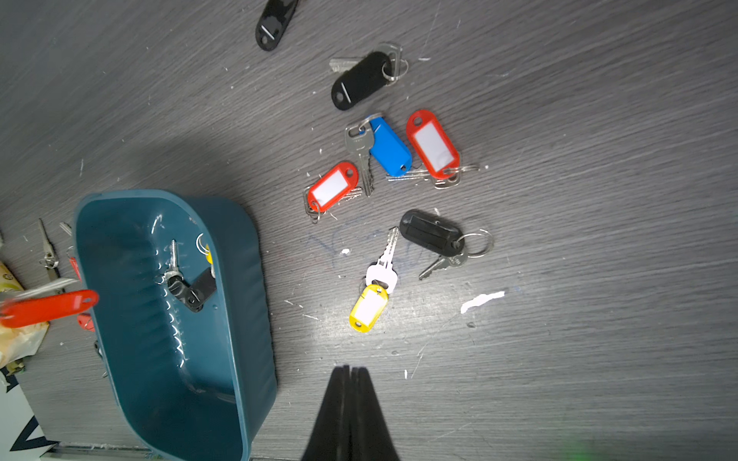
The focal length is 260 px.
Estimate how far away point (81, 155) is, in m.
0.318
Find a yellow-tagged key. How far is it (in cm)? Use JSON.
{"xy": [367, 309], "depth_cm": 22.5}
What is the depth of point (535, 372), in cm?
19.6
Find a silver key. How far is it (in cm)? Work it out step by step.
Pixel: (447, 261)
Endpoints: (423, 271), (467, 254)
Size in the image = √((467 - 423)² + (271 - 254)²) = 47 px
Physical size ≈ 3.5 cm
Distance = focal length · physical size / size in the image = 260 · 3.5 / 47 = 19.4 cm
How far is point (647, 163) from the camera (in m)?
0.152
